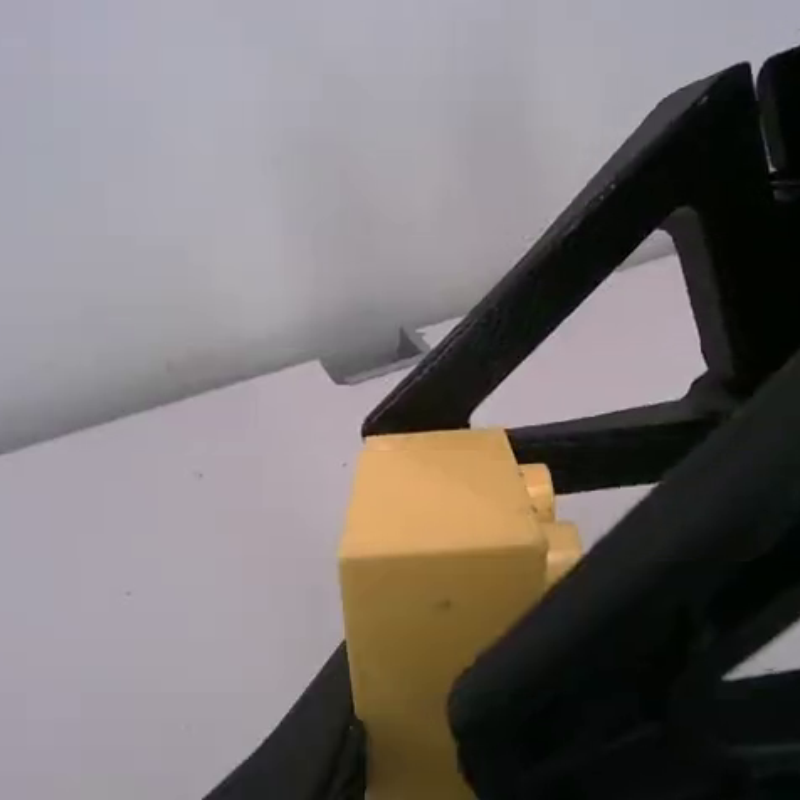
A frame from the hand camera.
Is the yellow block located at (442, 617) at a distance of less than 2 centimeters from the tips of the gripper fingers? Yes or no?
no
